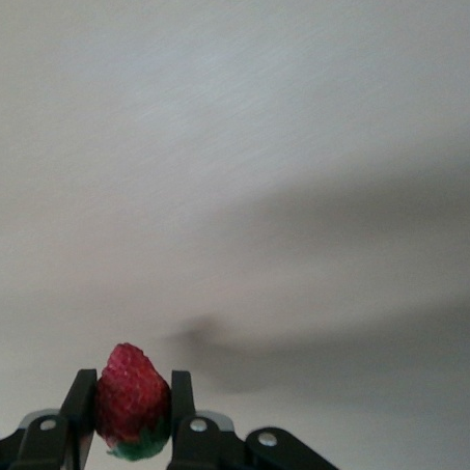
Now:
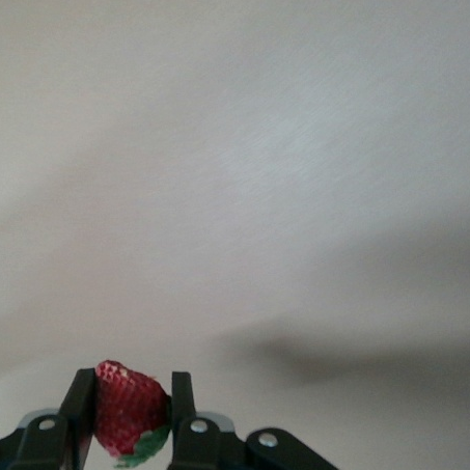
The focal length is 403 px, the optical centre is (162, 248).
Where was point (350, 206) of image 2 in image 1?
[222, 26]
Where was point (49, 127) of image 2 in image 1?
out of view
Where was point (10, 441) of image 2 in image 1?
on the gripper
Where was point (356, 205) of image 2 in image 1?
[229, 25]
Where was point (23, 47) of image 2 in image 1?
out of view
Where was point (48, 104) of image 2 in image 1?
out of view
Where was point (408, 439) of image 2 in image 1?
[267, 308]
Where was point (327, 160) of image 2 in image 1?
out of view
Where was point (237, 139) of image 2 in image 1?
out of view
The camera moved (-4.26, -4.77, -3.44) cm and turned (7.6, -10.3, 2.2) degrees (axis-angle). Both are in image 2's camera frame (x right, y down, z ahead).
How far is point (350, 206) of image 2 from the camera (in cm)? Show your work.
In image 1: (222, 26)
Lens distortion: small
Corrected for the turn = (222, 26) rotated by (-7.6, 10.3, -2.2) degrees = (285, 81)
Parallax in y = 81 − 206 = -125 px
Pixels from centre = 81 − 248 = -167 px
Depth = (focal length × move down − pixels from centre × move ahead) / parallax = (403 × (-4.77) − (-167) × (-3.44)) / (-125) = (-1922.31 − 574.48) / (-125) = -2496.79 / (-125) = 20.0 cm
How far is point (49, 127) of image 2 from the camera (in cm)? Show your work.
In image 1: out of view, so can't triangulate
Depth ≈ 29.1 cm
